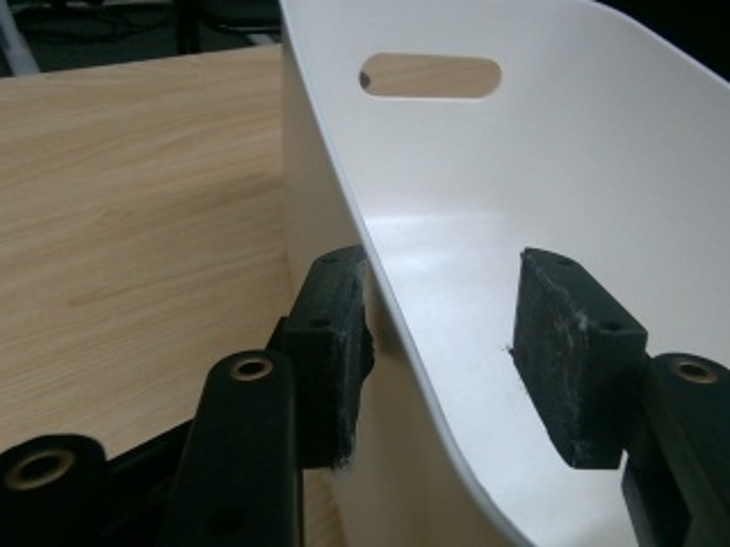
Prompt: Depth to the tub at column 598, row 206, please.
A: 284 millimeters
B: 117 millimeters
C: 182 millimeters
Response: A

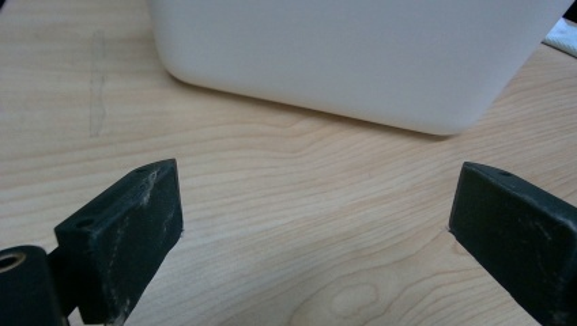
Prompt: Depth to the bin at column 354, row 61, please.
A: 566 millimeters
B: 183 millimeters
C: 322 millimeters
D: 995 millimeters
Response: B

